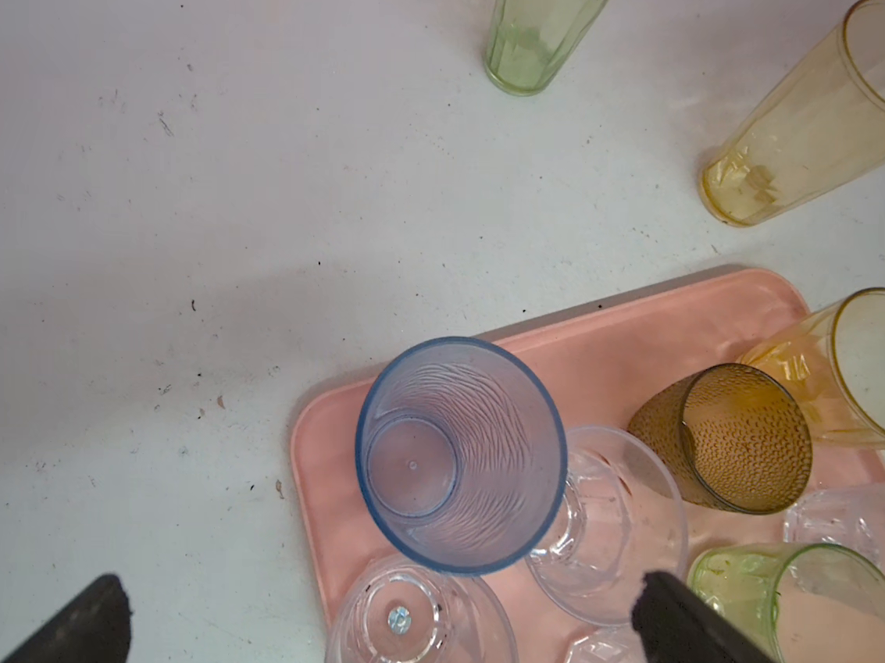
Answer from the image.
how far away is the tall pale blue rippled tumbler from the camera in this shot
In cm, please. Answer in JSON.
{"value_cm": 33.3}
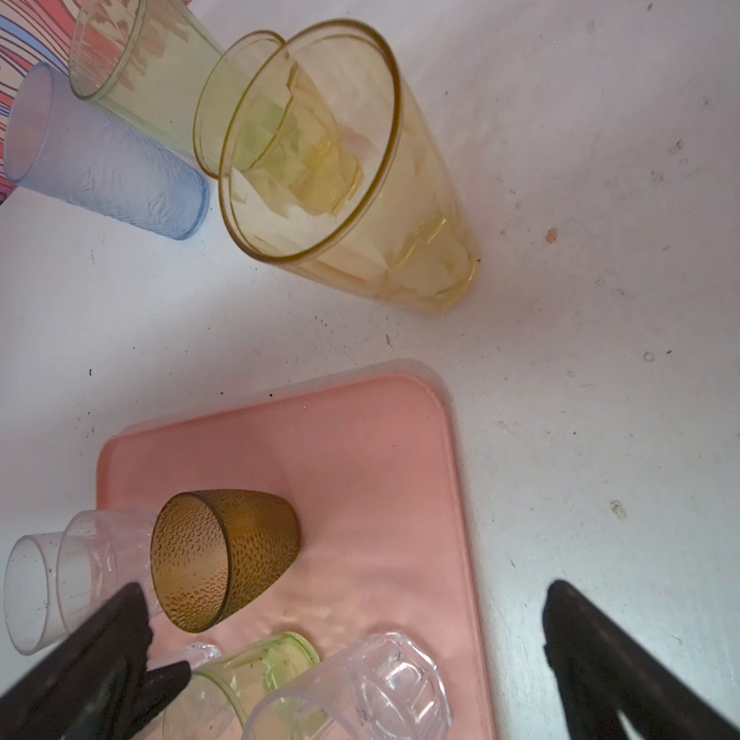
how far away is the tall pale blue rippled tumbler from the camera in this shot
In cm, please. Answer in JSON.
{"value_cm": 29.8}
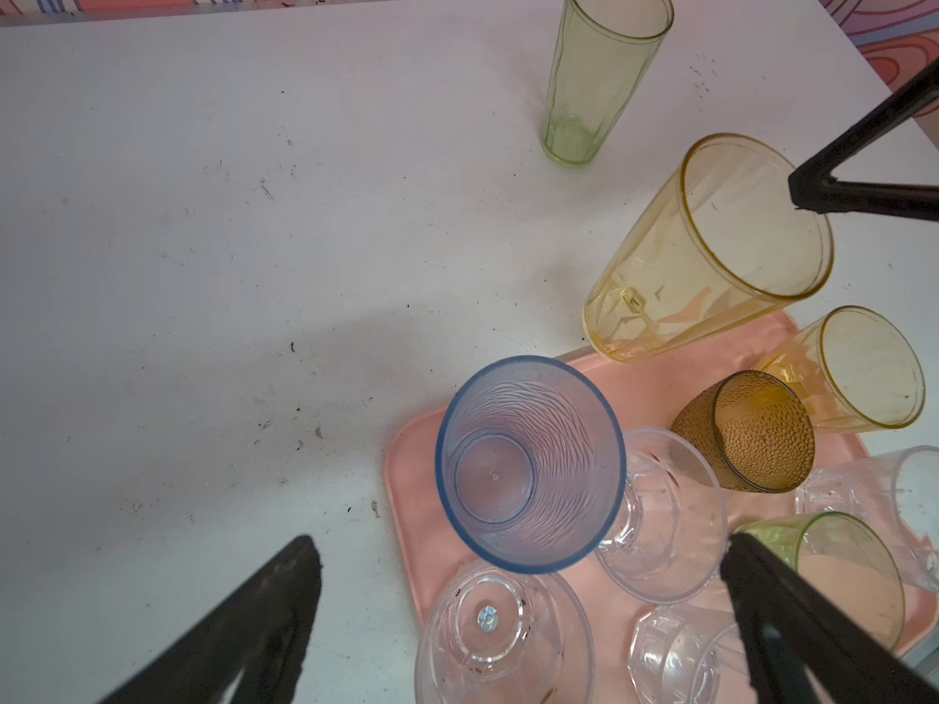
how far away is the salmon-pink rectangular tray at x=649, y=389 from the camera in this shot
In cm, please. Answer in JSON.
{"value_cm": 35.3}
